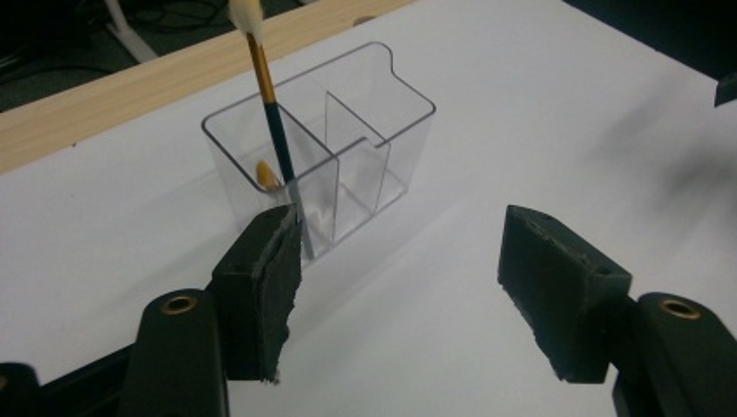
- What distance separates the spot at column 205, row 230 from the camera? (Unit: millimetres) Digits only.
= 268
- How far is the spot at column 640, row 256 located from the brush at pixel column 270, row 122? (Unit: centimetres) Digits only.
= 30.0
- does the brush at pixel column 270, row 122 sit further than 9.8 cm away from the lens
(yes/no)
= yes
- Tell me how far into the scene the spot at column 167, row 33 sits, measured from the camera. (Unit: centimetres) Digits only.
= 141.4
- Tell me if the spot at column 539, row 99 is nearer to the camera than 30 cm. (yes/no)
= no
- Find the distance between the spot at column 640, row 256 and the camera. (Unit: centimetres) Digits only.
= 30.0
